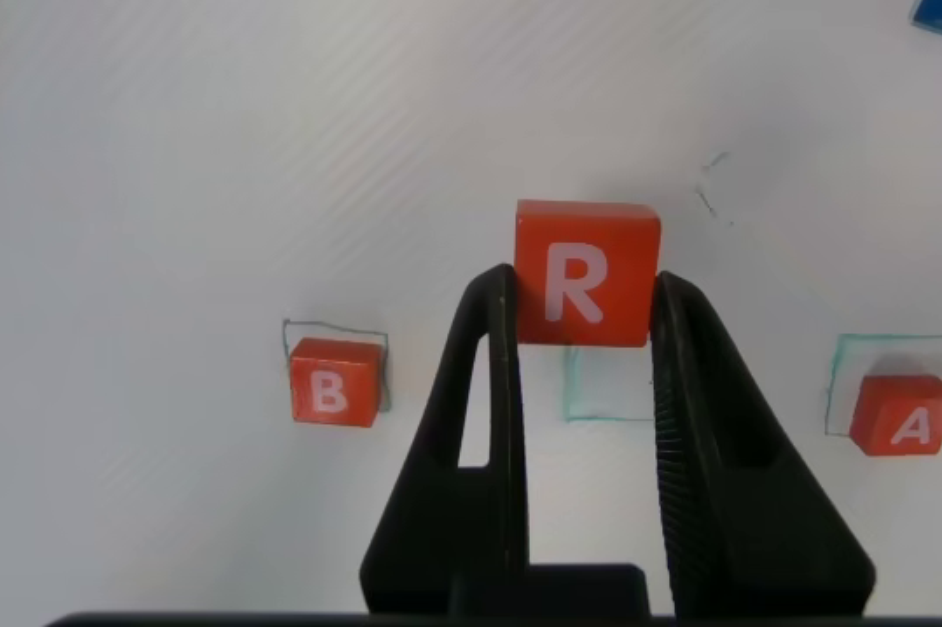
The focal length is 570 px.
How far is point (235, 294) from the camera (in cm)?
20.9
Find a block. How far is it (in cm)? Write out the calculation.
Pixel: (586, 243)
Edges: (516, 271), (653, 276)
Size in pixels = sqrt((653 - 516)^2 + (276 - 271)^2) = 137 px
Physical size ≈ 2.8 cm
Depth = focal length * physical size / size in pixels = 570 * 2.8 / 137 = 11.6 cm
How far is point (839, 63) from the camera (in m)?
0.179
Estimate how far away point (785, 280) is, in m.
0.210
